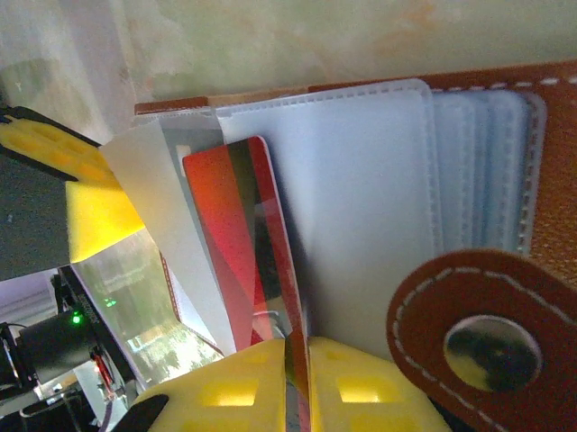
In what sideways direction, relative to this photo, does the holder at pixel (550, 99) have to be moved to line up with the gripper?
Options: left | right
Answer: left
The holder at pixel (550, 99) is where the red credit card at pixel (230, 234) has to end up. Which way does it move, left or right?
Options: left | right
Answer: right
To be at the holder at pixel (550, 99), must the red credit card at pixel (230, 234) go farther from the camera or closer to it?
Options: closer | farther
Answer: closer
